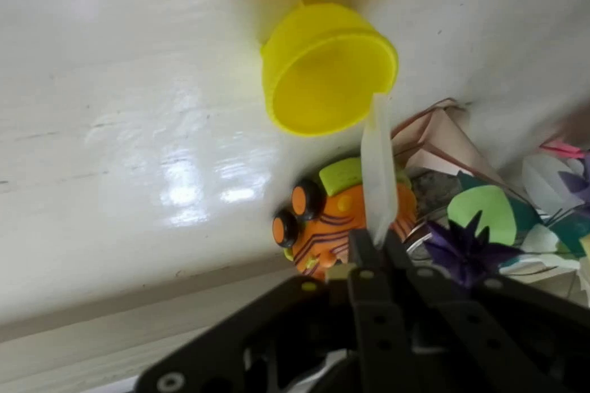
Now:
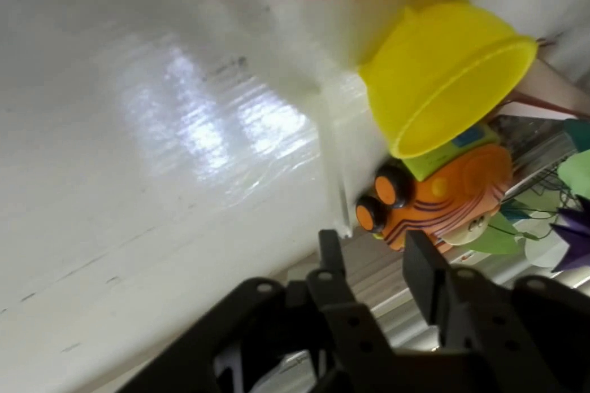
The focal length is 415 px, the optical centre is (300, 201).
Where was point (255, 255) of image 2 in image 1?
[163, 237]
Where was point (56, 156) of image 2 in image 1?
out of view
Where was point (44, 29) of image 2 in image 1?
out of view
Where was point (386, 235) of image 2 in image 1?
[296, 252]
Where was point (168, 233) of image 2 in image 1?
[71, 148]
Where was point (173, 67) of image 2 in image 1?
out of view
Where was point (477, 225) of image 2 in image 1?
hidden
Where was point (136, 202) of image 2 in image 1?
[42, 86]
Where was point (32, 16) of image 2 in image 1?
out of view
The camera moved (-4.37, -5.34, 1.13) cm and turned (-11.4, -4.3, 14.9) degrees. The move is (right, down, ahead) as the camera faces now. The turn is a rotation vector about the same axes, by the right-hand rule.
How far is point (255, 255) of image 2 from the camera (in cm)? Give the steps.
Match in image 1: (163, 237)
Lens distortion: small
Without the rotation = (163, 237) rotated by (11.4, 4.3, -14.9) degrees = (200, 184)
Parallax in y = 184 - 255 = -71 px
Pixels from centre = 184 - 201 = -17 px
Depth = (focal length * move down - pixels from centre * move ahead) / parallax = (415 * (-5.34) - (-17) * 1.13) / (-71) = (-2216.1 - (-19.21)) / (-71) = -2196.89 / (-71) = 30.9 cm
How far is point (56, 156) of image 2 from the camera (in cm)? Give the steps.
Match in image 1: out of view, so can't triangulate
Depth by eye: about 11.2 cm
